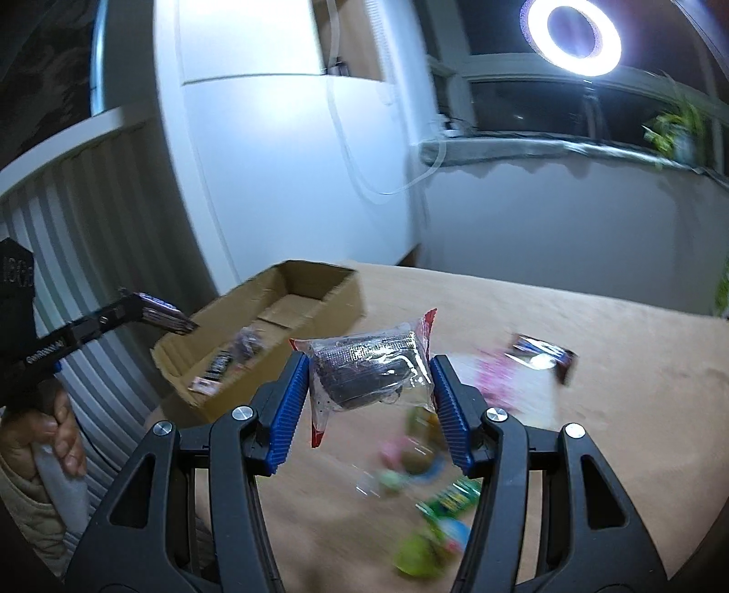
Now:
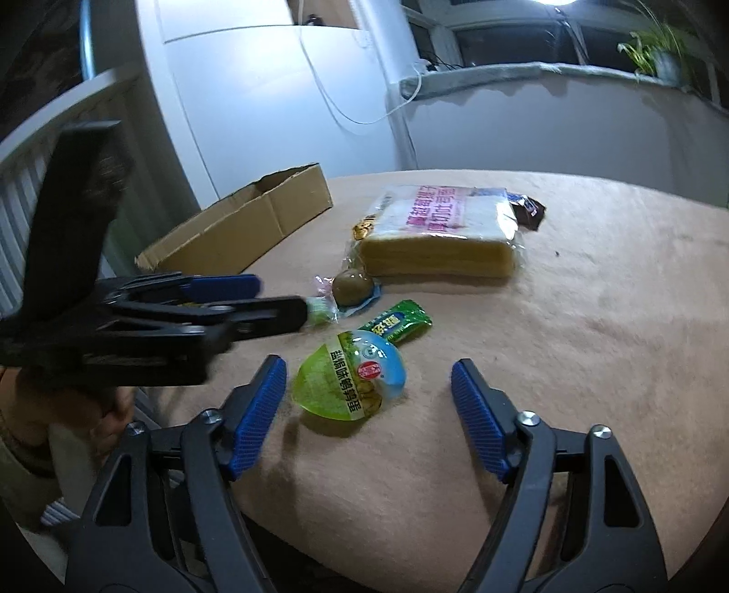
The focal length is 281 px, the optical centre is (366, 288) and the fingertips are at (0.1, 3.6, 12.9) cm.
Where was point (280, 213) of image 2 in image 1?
[318, 328]
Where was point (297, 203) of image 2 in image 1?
[334, 317]
